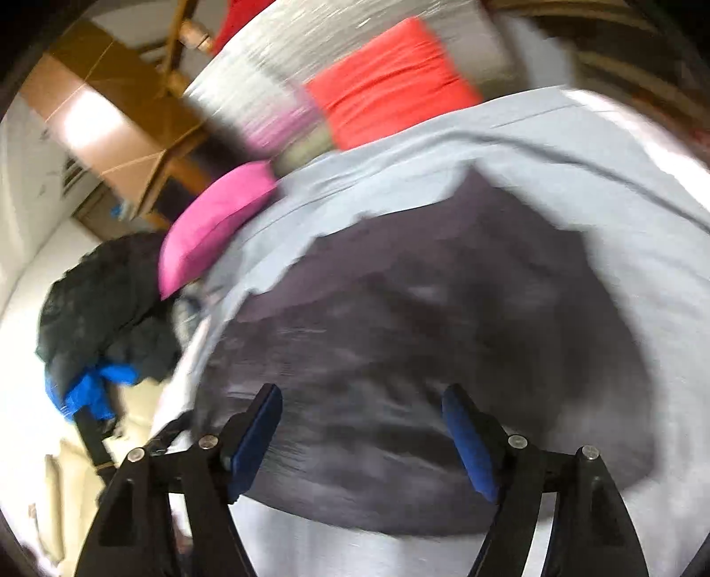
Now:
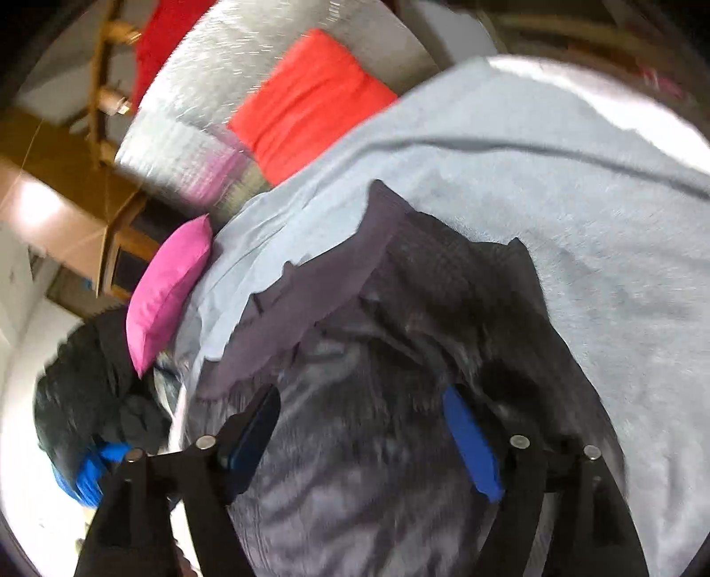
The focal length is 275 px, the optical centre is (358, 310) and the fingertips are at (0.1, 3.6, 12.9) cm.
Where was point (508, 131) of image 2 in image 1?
[583, 152]
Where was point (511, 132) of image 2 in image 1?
[585, 153]
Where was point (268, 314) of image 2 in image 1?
[330, 256]
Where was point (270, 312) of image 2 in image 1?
[332, 253]
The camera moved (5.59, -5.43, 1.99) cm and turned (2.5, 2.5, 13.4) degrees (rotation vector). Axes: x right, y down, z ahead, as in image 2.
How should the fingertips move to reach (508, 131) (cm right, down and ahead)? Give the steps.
Same point in image 1: (583, 152)
Lens distortion: too large to triangulate
Depth by eye ≈ 19.1 cm
Right of the camera ≈ 14.3 cm
Down from the camera ≈ -17.1 cm
Offset = (right, down, depth) − fingertips = (14.3, -17.1, 19.1) − (0.1, 3.6, 12.9) = (14.2, -20.7, 6.2) cm
Between the fingers? no
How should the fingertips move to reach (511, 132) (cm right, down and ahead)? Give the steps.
Same point in image 1: (585, 153)
Lens distortion: too large to triangulate
Depth by eye ≈ 18.9 cm
Right of the camera ≈ 14.4 cm
Down from the camera ≈ -16.9 cm
Offset = (right, down, depth) − fingertips = (14.4, -16.9, 18.9) − (0.1, 3.6, 12.9) = (14.3, -20.5, 6.0) cm
Between the fingers? no
